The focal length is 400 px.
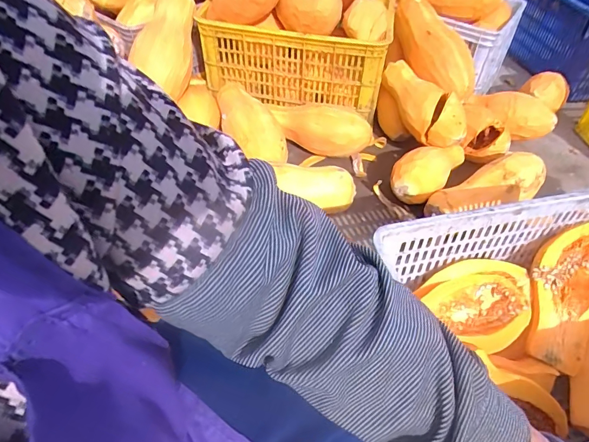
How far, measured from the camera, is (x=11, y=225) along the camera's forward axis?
0.131 metres

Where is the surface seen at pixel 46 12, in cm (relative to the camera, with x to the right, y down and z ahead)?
(-9.4, -7.9, 15.7)

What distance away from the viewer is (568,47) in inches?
56.33

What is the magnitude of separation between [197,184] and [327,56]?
98.6 centimetres

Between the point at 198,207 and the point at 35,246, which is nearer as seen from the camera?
the point at 35,246

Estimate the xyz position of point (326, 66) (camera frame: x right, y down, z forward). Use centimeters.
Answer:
(9.1, -43.0, 111.0)

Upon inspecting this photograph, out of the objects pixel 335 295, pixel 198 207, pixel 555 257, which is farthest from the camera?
pixel 555 257

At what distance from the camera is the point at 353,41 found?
1.019 metres

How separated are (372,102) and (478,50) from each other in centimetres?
43.6

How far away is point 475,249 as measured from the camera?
2.343ft

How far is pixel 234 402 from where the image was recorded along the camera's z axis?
0.309 meters

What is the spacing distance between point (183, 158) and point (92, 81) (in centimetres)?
4.9

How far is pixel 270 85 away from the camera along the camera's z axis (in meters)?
1.181

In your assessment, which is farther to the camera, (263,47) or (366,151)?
(366,151)

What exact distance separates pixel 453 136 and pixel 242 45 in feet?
2.021

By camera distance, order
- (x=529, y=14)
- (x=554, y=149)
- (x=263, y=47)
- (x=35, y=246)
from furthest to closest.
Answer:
1. (x=529, y=14)
2. (x=554, y=149)
3. (x=263, y=47)
4. (x=35, y=246)

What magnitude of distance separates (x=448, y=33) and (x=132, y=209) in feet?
3.870

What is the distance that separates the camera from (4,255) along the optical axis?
0.431ft

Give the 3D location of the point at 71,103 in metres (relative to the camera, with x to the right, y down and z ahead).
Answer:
(-0.085, -0.045, 0.157)

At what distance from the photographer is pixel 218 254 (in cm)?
20.3

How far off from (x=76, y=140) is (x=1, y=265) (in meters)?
0.053

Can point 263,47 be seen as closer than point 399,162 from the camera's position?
No

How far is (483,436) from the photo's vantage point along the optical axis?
22.9cm
